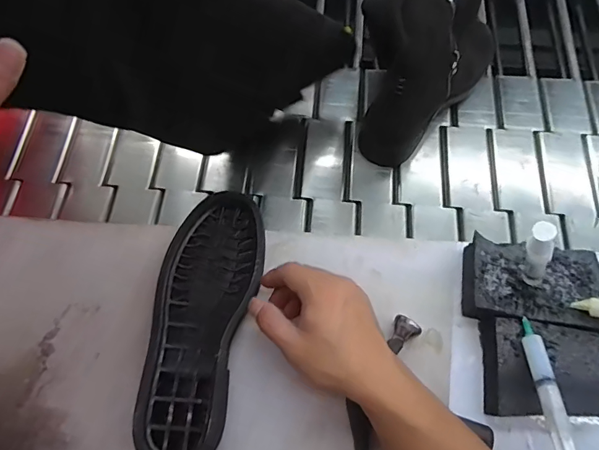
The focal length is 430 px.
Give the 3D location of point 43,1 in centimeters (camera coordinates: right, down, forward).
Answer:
(-15.1, -13.1, 25.6)

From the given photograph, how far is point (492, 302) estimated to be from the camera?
42.1 cm

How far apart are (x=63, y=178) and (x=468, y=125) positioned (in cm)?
55.8

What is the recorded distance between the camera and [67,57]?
0.28 metres

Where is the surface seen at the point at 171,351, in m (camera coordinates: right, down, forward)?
(-0.124, 0.123, 0.415)

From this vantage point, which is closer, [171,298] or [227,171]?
[171,298]

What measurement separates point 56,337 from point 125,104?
254 mm

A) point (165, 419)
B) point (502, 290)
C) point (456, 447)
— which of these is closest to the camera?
point (456, 447)

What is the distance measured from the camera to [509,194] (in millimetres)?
566

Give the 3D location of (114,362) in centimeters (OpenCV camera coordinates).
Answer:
(-18.9, 14.0, 43.7)

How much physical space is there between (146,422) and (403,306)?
27.1 centimetres

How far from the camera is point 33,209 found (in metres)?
0.56

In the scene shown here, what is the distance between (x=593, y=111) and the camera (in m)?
0.62

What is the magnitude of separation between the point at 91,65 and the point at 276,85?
25.7 centimetres

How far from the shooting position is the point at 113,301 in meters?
0.46

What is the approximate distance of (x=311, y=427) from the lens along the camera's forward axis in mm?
408

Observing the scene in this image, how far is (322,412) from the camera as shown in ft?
1.35

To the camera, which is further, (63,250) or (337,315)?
(63,250)

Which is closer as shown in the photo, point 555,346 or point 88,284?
point 555,346

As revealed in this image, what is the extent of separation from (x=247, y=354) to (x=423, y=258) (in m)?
0.21

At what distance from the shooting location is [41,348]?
0.43 m

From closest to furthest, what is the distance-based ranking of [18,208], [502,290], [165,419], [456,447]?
[456,447], [165,419], [502,290], [18,208]

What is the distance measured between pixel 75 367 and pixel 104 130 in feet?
1.12
